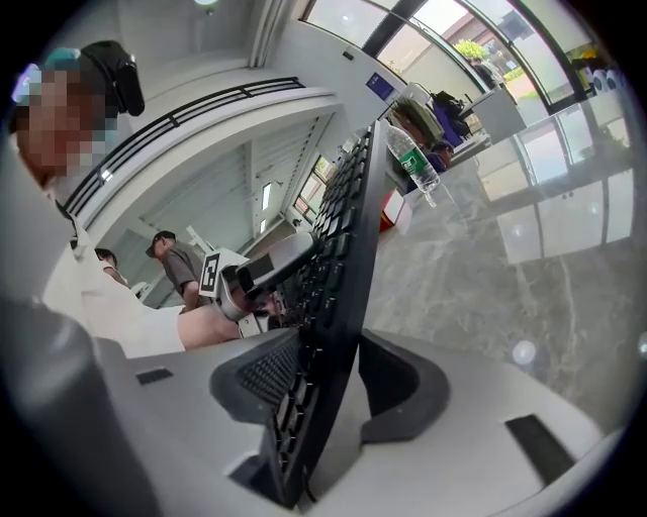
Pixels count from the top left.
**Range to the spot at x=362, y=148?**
The depth of the spot at x=362, y=148 is 0.13 metres.

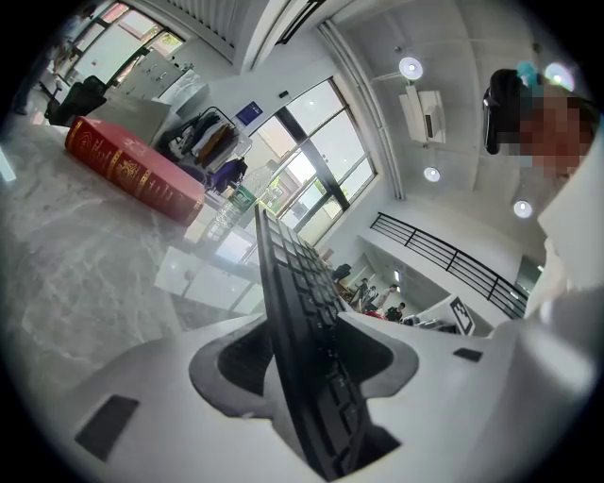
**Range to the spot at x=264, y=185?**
The depth of the spot at x=264, y=185 is 0.38 metres.

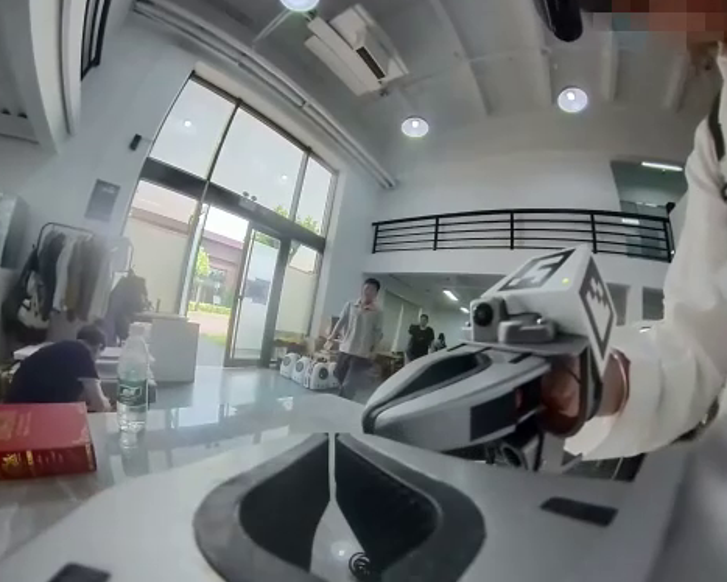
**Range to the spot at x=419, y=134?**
The depth of the spot at x=419, y=134 is 4.33 metres.

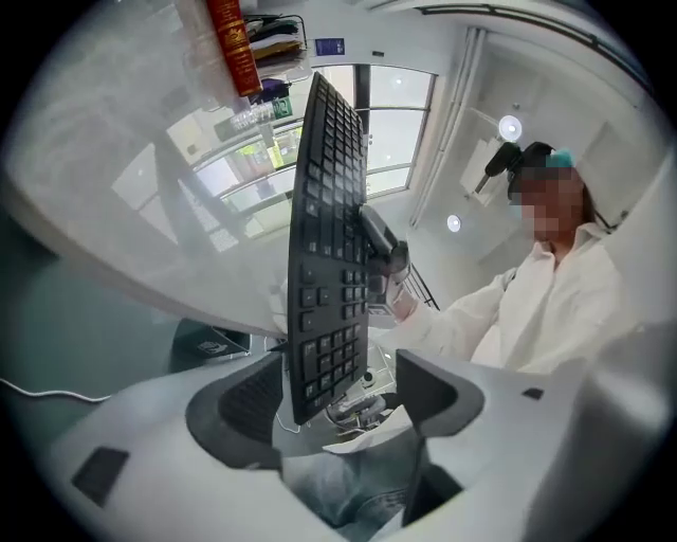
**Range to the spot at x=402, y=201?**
The depth of the spot at x=402, y=201 is 5.07 metres.

